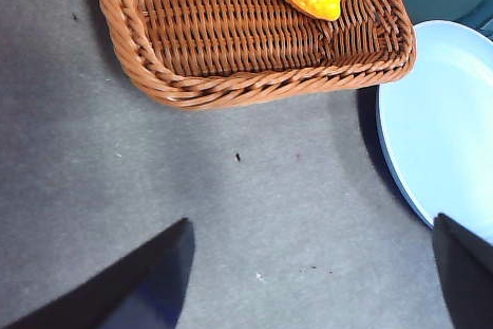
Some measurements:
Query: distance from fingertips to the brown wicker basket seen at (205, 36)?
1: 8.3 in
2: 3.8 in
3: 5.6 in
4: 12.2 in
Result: 1
